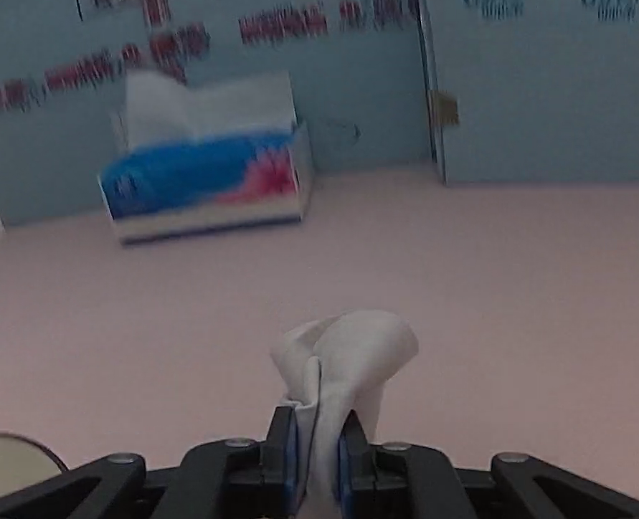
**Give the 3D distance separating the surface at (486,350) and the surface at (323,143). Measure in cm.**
About 29.0 cm, straight-line.

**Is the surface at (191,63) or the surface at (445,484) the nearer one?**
Looks like the surface at (445,484).

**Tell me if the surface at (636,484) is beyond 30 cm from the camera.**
no

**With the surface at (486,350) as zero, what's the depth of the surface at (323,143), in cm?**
I'd say 23.9 cm.

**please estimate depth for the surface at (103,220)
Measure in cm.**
The depth is 49.1 cm.

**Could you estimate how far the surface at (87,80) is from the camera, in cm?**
That's 45.8 cm.

